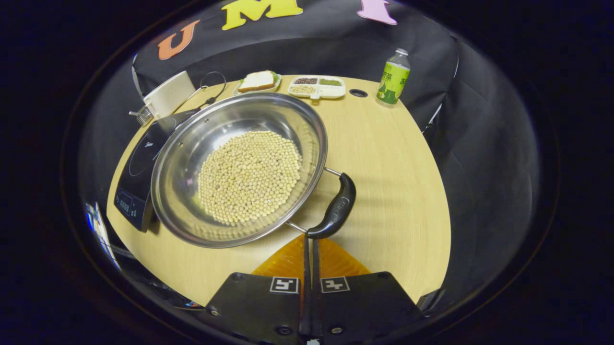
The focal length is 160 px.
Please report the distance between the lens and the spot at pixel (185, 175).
Around 0.223 m.
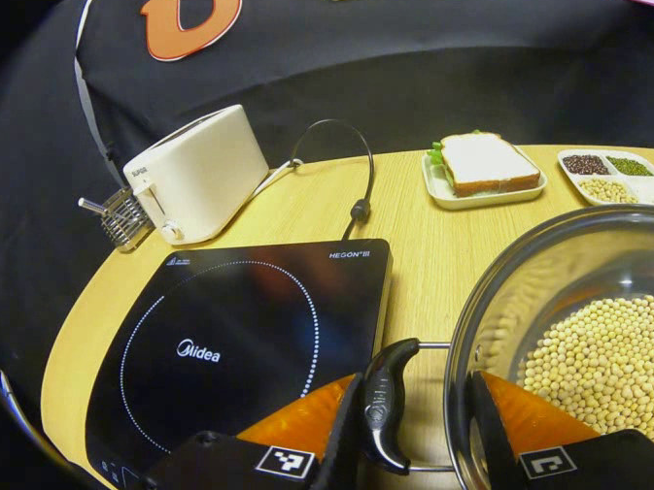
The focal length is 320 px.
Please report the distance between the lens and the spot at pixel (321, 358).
Around 0.169 m.
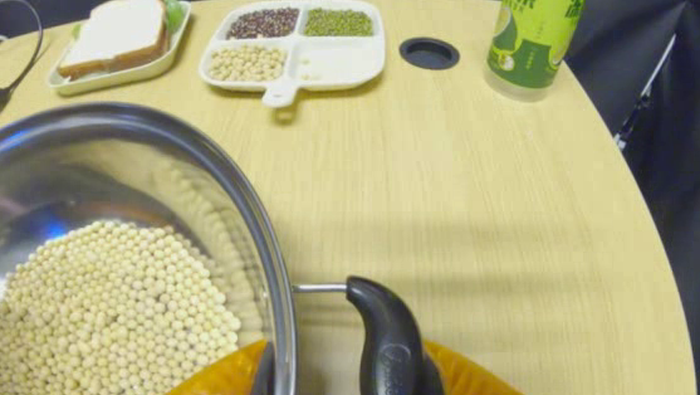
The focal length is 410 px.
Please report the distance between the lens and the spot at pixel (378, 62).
Around 0.328 m.
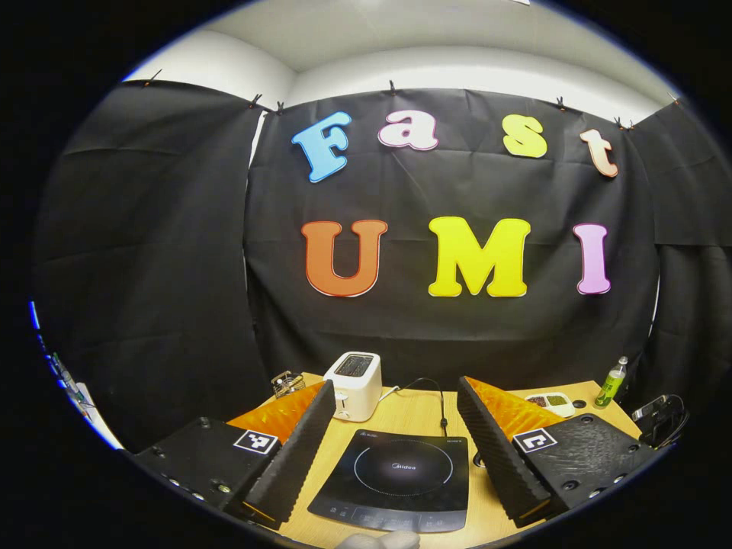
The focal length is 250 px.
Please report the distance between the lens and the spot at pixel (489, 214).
Around 0.698 m.
